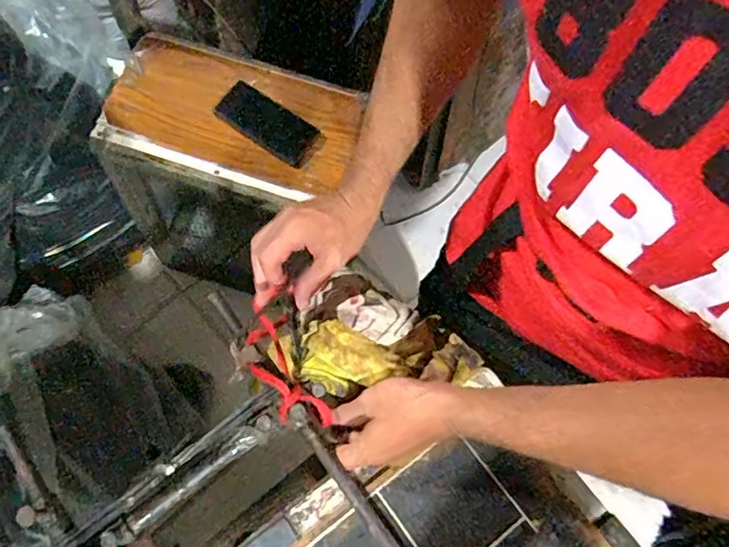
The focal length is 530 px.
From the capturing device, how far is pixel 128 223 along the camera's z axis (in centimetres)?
111.6

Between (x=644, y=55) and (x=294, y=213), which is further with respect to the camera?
(x=294, y=213)

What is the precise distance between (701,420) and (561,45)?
221mm

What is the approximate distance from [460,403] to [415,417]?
3.8 cm

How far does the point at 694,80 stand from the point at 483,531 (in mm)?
429

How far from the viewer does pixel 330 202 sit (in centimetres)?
52.0

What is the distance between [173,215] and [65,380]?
53.1 cm

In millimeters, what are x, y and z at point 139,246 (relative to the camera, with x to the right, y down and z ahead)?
(-573, -68, 1251)

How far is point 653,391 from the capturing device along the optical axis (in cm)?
37.1

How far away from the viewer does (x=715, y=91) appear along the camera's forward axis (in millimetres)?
234

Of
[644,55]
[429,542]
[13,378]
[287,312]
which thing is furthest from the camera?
[13,378]

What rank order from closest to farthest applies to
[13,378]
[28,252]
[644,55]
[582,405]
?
[644,55] < [582,405] < [13,378] < [28,252]

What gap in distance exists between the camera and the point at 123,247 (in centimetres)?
121.5

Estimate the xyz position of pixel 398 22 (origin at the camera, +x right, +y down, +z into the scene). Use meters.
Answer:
(0.024, -0.211, 0.455)

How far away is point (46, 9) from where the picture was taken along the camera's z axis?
974 mm

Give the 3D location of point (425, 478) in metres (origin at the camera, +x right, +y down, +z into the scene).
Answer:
(0.053, 0.198, 0.524)

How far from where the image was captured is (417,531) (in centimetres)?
50.6

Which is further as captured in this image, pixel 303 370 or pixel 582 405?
pixel 303 370

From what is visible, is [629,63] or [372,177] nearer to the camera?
[629,63]

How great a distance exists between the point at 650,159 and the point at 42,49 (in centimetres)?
109.3

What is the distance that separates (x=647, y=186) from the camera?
11.10 inches

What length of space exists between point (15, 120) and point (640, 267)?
844 mm

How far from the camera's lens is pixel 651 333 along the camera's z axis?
14.21 inches
